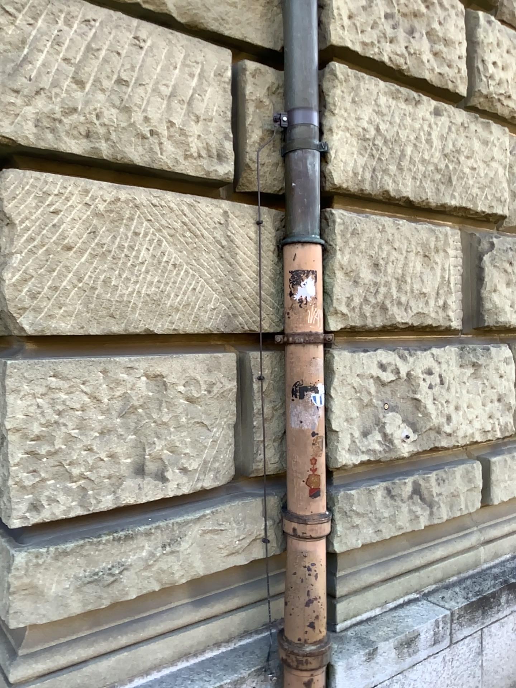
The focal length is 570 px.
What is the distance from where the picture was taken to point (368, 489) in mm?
2090

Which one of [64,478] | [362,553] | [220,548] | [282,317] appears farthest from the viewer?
[362,553]

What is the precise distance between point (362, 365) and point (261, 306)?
435 millimetres

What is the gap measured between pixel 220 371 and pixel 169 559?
604 millimetres

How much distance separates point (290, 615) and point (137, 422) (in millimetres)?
776

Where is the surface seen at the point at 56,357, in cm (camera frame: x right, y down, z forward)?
(-58, 6, 164)

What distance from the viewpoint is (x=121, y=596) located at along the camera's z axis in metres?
1.65

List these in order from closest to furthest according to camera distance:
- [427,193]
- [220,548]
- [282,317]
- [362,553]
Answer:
[220,548], [282,317], [362,553], [427,193]

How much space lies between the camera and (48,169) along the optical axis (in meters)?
1.60

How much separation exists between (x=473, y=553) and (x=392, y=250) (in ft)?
4.52

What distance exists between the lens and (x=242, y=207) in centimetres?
194

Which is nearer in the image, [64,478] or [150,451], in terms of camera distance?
[64,478]

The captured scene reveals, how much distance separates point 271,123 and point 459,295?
1134mm

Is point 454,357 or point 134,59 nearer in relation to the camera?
point 134,59

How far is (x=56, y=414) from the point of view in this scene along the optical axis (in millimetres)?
1555

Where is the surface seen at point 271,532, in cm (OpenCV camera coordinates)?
(5, 69, 200)

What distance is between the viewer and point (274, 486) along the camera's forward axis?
6.77ft

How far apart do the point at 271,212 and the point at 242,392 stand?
642 mm

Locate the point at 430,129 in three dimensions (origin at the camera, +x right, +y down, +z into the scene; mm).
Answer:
(710, -851, 2330)

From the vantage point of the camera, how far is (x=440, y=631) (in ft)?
7.02

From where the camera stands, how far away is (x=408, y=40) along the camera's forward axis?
2275 millimetres

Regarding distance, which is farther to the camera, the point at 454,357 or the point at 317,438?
the point at 454,357

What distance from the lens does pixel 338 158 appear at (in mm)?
2031
